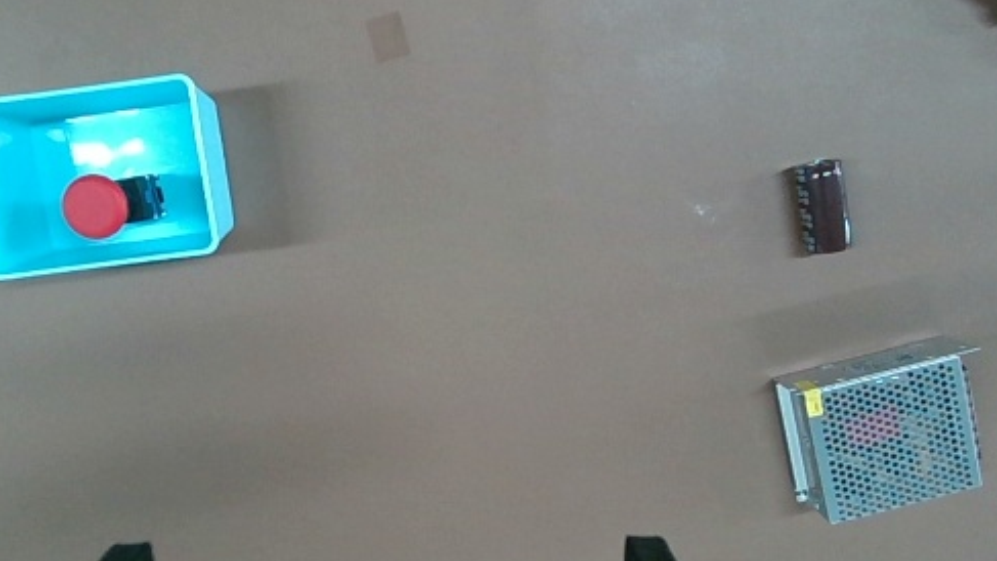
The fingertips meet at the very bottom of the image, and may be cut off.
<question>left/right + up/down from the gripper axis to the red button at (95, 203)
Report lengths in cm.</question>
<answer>left by 19.7cm, then up by 6.8cm</answer>
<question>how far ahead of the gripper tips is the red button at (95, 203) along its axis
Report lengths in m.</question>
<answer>about 0.310m</answer>
